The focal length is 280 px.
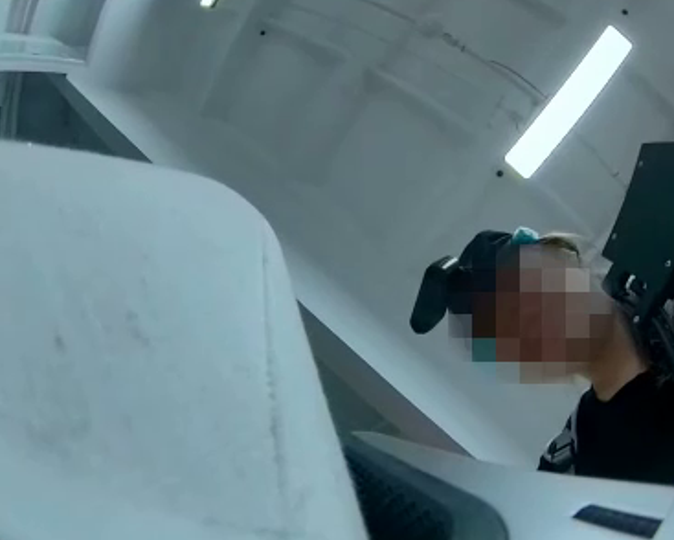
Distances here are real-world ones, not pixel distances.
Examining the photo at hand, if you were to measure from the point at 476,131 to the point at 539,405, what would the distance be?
2.395m

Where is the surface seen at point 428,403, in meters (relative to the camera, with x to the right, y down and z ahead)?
(0.515, 0.735, 1.392)

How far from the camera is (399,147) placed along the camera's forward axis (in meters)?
2.383

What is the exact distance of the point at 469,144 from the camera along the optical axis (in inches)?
83.81

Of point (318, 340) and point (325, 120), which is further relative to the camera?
point (325, 120)

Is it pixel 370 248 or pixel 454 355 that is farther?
pixel 370 248

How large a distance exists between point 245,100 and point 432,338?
312.7cm

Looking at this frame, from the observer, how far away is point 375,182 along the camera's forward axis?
99.75 inches

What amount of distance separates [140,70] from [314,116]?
258.1 centimetres

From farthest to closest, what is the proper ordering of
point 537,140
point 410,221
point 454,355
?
point 410,221 → point 454,355 → point 537,140

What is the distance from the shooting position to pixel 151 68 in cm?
295.4

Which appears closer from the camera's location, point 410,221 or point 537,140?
point 537,140

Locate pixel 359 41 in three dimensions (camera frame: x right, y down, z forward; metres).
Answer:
(0.213, -2.184, 2.257)

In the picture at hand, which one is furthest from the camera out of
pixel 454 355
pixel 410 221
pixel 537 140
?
pixel 410 221

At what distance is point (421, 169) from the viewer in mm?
2347

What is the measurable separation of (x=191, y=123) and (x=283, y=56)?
1291mm

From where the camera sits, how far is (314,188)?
2780mm

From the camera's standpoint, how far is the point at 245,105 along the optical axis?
9.282ft

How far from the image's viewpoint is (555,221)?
191.9cm

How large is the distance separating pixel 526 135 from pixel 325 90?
1.951 meters

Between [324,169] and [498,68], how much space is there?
1780 millimetres

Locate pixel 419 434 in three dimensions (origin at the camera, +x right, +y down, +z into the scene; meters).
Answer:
(0.447, 0.873, 1.298)

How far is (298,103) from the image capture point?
2636mm
